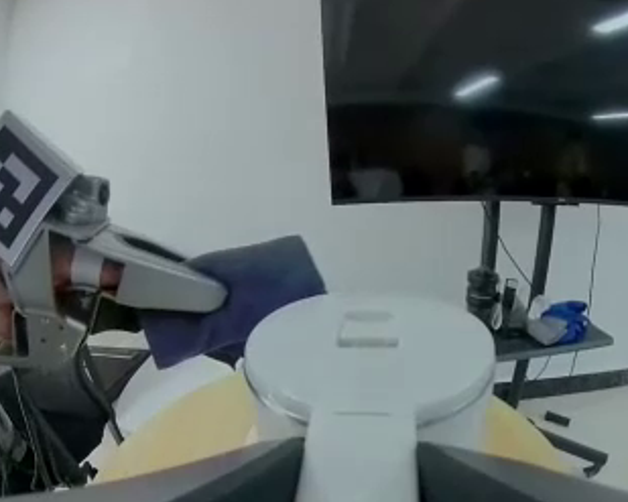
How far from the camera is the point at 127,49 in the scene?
3.792 feet

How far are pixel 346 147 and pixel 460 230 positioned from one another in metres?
0.637

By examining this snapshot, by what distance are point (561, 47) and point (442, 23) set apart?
1.079 ft

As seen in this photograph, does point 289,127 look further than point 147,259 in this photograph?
Yes

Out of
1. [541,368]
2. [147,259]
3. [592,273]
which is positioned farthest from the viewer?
[541,368]

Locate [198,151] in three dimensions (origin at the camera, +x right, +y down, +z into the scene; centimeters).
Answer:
(-46.1, -39.7, 119.3)

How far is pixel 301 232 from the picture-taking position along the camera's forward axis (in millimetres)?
1189

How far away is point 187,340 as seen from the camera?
0.202 metres

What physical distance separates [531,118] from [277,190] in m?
0.868

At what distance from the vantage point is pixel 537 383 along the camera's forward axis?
1157mm

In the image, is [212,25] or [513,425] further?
[212,25]

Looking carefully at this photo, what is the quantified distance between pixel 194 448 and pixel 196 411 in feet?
0.258

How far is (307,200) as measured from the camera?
1160 mm

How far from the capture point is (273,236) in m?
1.212

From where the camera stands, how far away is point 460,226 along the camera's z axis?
1.076 meters

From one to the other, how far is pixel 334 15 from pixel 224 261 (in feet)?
2.250

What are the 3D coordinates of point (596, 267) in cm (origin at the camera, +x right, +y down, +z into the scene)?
(121.3, 3.7, 99.5)

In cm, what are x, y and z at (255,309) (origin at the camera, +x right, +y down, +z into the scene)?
(-4.4, 4.3, 22.5)

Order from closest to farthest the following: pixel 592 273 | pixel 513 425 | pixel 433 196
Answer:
pixel 513 425 < pixel 433 196 < pixel 592 273

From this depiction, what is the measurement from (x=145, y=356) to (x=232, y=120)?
1063 millimetres

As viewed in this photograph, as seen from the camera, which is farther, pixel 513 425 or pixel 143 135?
pixel 143 135

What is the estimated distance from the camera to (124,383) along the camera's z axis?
3.544ft

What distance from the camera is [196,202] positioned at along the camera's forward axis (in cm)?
123.7
